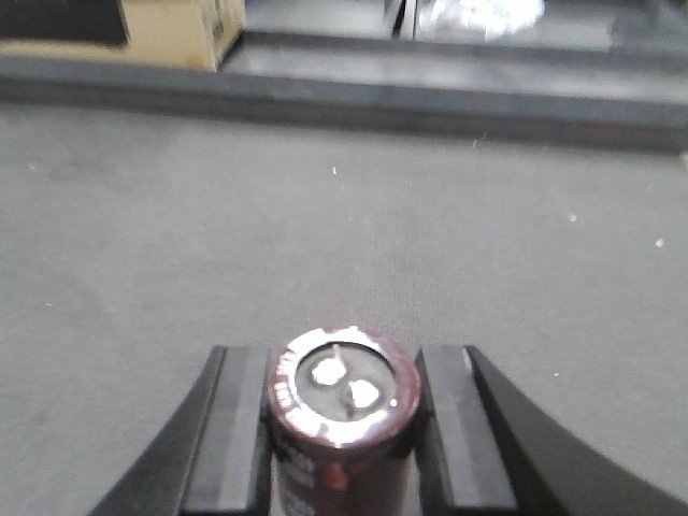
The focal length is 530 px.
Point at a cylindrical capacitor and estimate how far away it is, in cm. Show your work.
Location: (345, 384)
Edges: (272, 421), (412, 421)
Size in pixels = 412 - 272 = 140 px
Actual size: about 2.5 cm
Depth = focal length * actual size / size in pixels = 530 * 2.5 / 140 = 9.5 cm
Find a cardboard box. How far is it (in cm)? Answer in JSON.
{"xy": [166, 32], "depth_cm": 78.9}
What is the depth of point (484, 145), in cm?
77.3
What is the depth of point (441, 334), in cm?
50.9
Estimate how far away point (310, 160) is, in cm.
73.9
